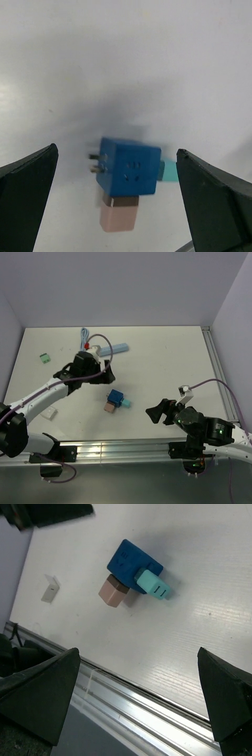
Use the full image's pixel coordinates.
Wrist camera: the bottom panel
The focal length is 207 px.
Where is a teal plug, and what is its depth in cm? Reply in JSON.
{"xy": [153, 585], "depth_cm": 30.1}
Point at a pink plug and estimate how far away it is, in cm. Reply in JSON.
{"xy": [112, 592], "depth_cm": 34.8}
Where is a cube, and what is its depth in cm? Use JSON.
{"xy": [133, 564], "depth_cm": 31.8}
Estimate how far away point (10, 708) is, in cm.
7.4
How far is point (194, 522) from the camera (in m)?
0.334
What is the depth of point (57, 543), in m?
0.600
